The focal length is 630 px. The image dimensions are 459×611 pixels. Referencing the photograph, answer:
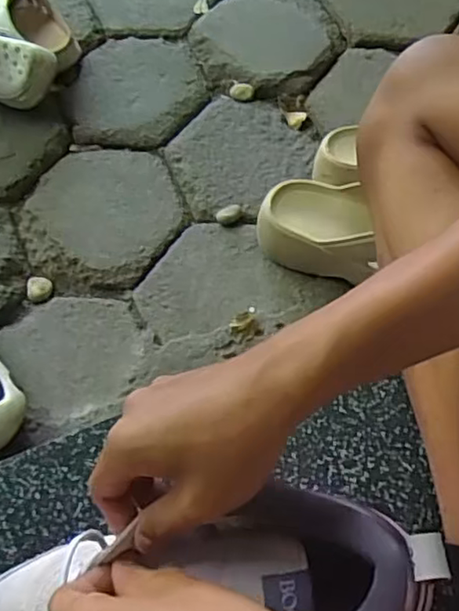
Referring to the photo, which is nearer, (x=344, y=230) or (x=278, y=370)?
(x=278, y=370)

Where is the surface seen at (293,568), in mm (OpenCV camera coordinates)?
(35, 145, 355)

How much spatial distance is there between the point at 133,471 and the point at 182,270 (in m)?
0.399

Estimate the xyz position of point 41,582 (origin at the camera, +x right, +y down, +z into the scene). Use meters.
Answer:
(-0.112, 0.166, 0.387)

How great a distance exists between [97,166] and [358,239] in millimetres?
356

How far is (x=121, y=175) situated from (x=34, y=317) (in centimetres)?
20.7

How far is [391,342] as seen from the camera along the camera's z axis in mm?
318

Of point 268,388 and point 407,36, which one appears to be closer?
point 268,388

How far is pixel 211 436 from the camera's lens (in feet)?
1.021

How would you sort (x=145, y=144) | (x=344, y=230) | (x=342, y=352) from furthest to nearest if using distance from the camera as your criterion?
(x=145, y=144) → (x=344, y=230) → (x=342, y=352)

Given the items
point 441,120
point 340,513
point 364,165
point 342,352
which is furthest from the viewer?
point 364,165

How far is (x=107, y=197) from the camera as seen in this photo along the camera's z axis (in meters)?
0.763

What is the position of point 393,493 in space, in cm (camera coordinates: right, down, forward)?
(11.5, 13.2, 45.0)

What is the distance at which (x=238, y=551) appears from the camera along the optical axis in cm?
36.9

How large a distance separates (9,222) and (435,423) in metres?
0.561

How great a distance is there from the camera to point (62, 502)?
460 millimetres

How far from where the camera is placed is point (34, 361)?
671mm

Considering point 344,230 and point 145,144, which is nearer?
point 344,230

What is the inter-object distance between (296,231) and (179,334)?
16.5 centimetres

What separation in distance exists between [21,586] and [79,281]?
0.392 m

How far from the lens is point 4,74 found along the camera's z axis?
0.772m

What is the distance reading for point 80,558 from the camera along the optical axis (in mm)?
381

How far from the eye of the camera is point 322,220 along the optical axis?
656mm
